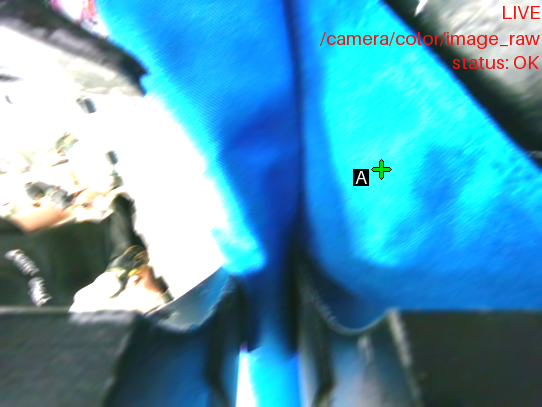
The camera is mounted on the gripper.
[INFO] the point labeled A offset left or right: Right 1 in.
